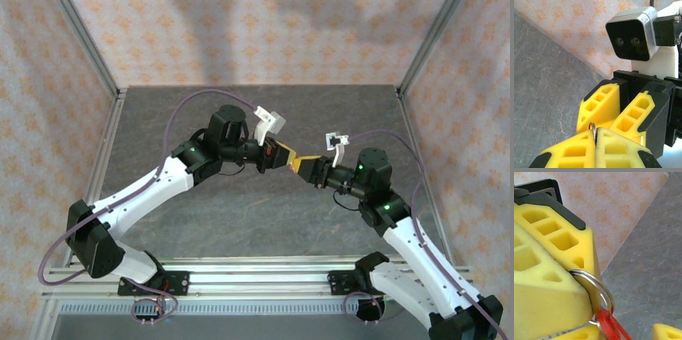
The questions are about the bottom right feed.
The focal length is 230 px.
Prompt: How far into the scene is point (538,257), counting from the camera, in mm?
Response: Looks like 92 millimeters.

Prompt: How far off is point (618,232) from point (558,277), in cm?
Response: Around 79 centimeters.

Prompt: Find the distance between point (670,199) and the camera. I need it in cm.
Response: I'd estimate 71 centimeters.

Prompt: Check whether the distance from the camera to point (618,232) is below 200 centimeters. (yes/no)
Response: yes

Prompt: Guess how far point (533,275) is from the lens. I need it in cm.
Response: Approximately 8 centimeters.

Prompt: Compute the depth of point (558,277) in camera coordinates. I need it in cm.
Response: 9 centimeters from the camera.

